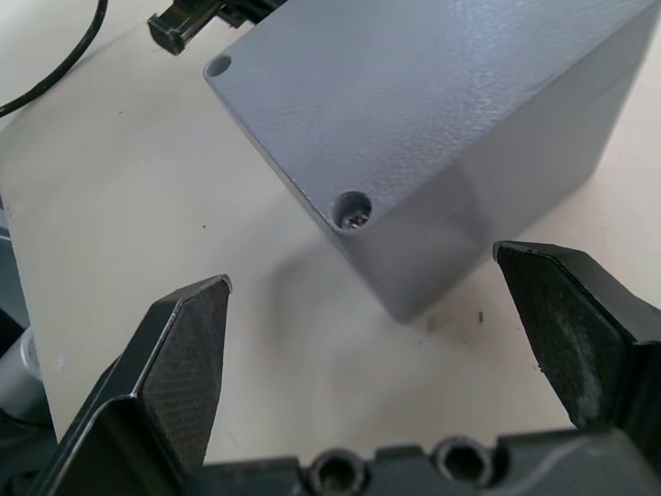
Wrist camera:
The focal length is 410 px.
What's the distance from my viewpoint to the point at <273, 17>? 10.8 cm
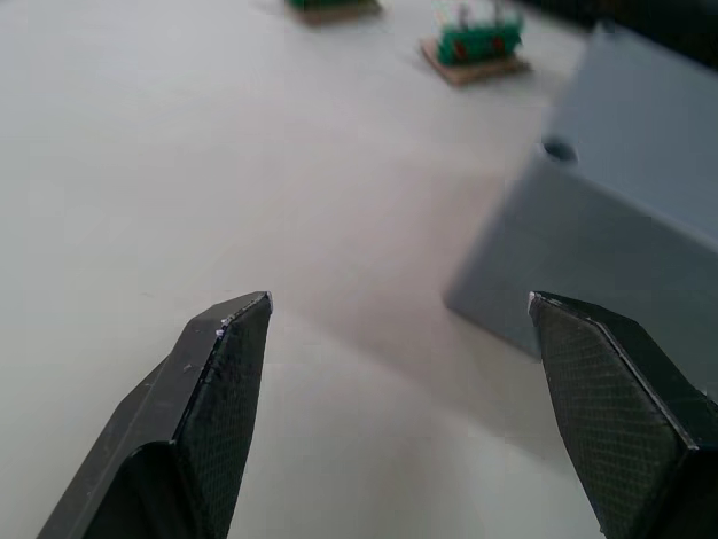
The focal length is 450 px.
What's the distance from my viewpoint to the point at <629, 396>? 6.3 cm
